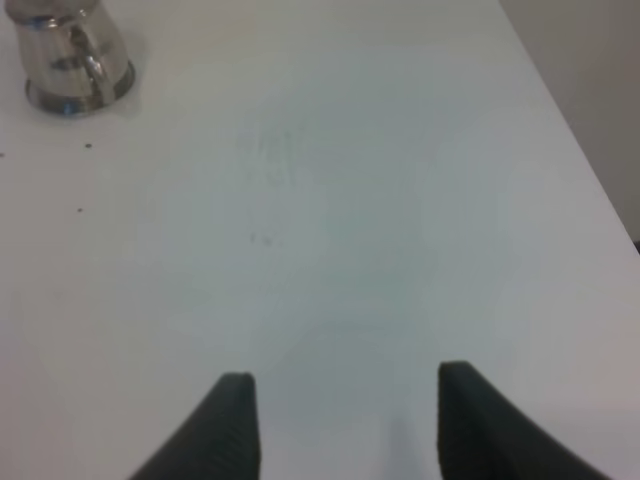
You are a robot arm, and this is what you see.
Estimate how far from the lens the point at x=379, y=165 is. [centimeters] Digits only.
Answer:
39.0
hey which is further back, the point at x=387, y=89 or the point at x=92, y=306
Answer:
point at x=387, y=89
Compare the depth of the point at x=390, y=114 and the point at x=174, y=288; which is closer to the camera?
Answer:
point at x=174, y=288
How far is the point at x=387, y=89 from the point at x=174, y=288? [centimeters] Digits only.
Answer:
21.8
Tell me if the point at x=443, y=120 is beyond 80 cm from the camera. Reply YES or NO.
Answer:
NO
